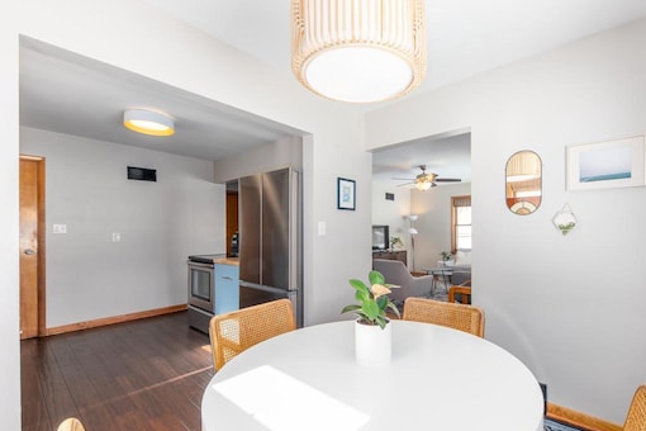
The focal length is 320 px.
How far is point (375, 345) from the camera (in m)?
1.104
